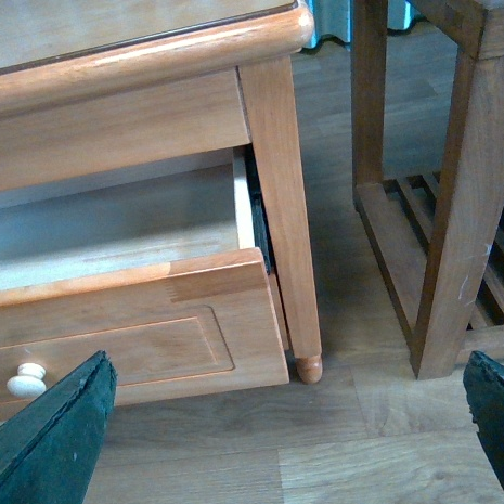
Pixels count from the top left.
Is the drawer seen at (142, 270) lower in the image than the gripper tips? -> no
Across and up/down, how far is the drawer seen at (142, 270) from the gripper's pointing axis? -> 71 mm to the left; 66 mm down
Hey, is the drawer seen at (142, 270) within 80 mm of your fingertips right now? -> no
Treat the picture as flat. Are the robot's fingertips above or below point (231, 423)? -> above
